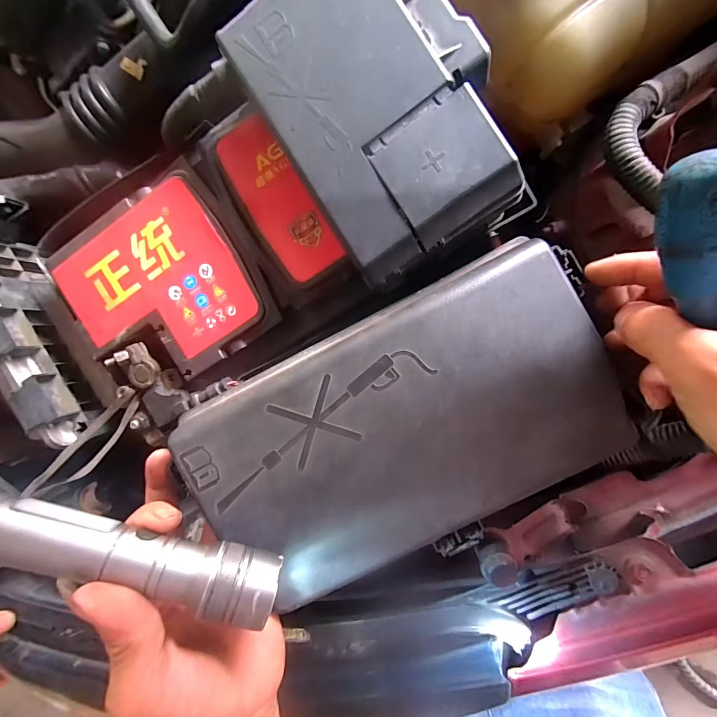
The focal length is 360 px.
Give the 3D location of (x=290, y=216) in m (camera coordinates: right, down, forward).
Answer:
(-0.048, -0.099, 0.251)

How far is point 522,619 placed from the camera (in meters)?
0.240

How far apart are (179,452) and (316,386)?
0.090 meters

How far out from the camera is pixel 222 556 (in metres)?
0.187

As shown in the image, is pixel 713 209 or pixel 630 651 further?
pixel 630 651

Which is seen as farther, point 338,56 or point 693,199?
point 338,56

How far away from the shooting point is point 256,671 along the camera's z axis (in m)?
0.208

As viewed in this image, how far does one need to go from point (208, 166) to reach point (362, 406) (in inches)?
8.18

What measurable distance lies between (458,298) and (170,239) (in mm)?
214

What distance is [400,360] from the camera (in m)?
0.204

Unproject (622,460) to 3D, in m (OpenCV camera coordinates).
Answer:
(0.191, 0.074, 0.260)

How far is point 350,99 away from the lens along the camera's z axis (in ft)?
0.672

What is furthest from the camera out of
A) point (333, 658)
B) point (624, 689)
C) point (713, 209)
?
point (624, 689)

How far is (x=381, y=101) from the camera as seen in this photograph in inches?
7.92

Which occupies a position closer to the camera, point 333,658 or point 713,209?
point 713,209

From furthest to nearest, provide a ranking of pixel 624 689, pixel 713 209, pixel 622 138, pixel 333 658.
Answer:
pixel 624 689
pixel 333 658
pixel 622 138
pixel 713 209

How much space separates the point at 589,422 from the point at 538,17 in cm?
24.0

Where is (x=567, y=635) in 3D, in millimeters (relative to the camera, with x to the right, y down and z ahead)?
(133, 177, 228)

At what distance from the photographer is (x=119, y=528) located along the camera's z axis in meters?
0.184

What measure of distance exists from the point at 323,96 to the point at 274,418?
0.620ft

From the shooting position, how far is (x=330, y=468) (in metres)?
0.207

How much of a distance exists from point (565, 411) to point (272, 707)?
10.09 inches

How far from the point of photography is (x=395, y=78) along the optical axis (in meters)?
0.198
